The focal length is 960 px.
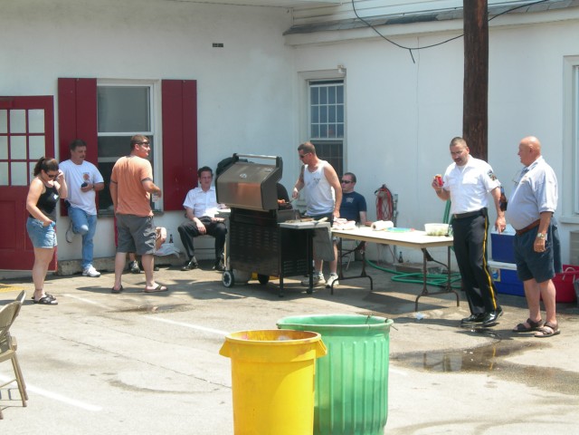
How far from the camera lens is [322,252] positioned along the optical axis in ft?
39.0

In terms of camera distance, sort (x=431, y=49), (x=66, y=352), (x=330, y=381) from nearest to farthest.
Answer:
(x=330, y=381) < (x=66, y=352) < (x=431, y=49)

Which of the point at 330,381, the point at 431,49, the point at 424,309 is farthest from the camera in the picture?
the point at 431,49

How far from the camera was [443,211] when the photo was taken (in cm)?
1327

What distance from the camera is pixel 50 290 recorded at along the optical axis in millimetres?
12180

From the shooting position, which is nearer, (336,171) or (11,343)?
(11,343)

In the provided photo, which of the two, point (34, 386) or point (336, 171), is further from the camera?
point (336, 171)

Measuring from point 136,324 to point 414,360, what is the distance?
3086 mm

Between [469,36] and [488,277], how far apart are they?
3467 millimetres

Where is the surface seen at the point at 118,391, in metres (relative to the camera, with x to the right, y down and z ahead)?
(-1.31, 1.34, 7.41)

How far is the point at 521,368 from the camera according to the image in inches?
323

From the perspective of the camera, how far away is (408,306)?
11.0 metres

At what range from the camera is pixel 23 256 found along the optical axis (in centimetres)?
1278

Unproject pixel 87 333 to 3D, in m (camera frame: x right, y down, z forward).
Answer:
(-2.01, 1.15, 9.56)

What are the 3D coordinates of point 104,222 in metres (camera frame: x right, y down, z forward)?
(-2.65, 0.07, 13.77)

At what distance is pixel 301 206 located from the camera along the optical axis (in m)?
14.8

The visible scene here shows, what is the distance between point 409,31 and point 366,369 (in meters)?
8.48

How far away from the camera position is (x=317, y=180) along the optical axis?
12102 millimetres

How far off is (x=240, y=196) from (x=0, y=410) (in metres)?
5.44

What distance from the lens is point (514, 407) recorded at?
702 cm

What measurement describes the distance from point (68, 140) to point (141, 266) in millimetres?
2076

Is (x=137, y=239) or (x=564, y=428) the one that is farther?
(x=137, y=239)

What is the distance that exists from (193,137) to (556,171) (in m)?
5.42
